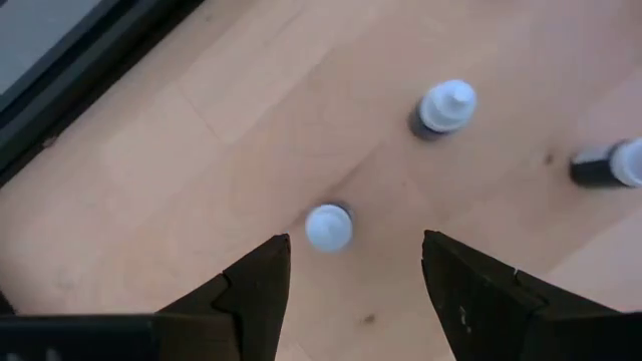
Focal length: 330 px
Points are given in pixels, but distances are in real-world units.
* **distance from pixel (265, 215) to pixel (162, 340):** 11 cm
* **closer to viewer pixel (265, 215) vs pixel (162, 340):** pixel (162, 340)
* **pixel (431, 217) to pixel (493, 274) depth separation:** 7 cm
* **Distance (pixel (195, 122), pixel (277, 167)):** 4 cm
